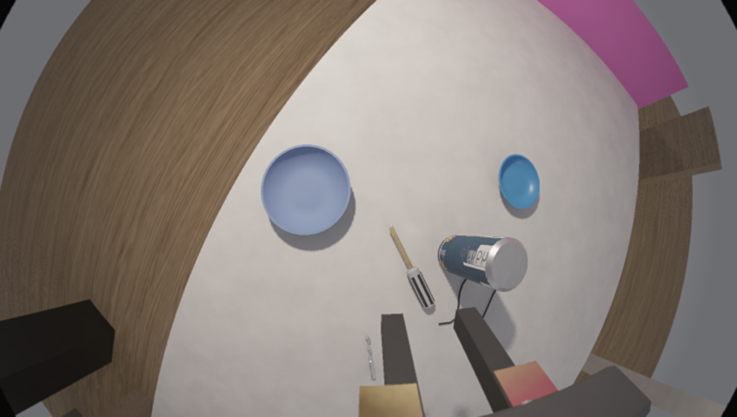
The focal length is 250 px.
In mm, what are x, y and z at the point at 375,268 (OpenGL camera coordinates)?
(10, -79, -330)

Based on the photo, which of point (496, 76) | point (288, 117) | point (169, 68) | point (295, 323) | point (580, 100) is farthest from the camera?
point (169, 68)

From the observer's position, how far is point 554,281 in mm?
358

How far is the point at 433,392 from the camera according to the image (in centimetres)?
32.3

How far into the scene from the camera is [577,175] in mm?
382

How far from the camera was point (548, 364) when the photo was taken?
13.65 inches

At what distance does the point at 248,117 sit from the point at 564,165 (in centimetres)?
121.6

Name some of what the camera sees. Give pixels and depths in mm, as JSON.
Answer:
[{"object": "bowl", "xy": [305, 189], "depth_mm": 325}, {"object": "screwdriver", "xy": [414, 276], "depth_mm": 317}, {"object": "can", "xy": [485, 260], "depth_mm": 214}]

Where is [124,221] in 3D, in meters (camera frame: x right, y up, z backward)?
(-1.350, -0.075, -0.949)

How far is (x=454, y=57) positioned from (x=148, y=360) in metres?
1.91

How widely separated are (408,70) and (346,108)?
0.401ft

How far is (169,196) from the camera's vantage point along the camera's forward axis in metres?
0.99

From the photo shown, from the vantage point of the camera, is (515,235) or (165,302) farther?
(165,302)

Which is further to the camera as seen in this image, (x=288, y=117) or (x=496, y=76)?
(x=496, y=76)

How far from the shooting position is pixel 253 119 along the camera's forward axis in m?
1.07

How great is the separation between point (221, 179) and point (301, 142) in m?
0.91

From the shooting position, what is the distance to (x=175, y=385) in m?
0.28

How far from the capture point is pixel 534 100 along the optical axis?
1.257 feet
